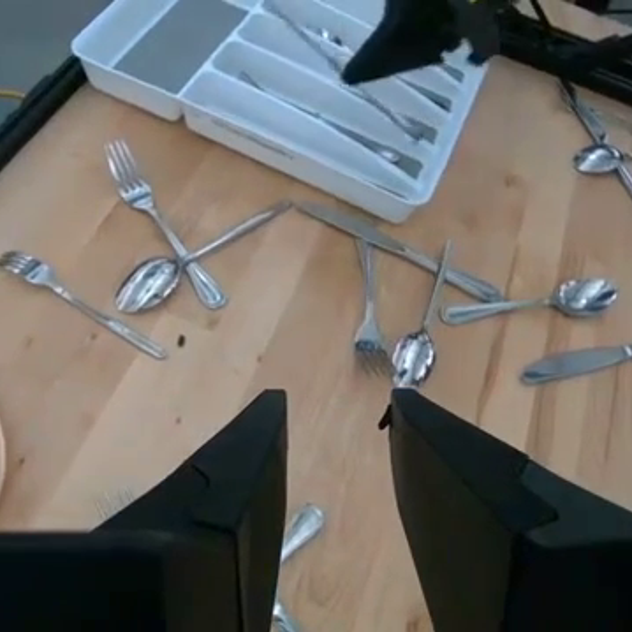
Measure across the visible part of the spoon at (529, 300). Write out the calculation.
Real size ≈ 17.1 cm
Endpoints: (445, 306), (617, 295)
Size in the image = √((617 − 445)² + (306 − 295)²) = 172 px
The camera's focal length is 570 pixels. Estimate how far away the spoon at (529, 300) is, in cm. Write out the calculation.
Distance from the camera = focal length × real size / size in the image = 570 × 17.1 / 172 = 56.7 cm
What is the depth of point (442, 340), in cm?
51.7
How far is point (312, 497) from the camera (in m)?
0.43
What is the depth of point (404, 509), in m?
0.10
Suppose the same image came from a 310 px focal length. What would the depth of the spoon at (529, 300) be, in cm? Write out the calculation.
Distance from the camera = focal length × real size / size in the image = 310 × 17.1 / 172 = 30.8 cm
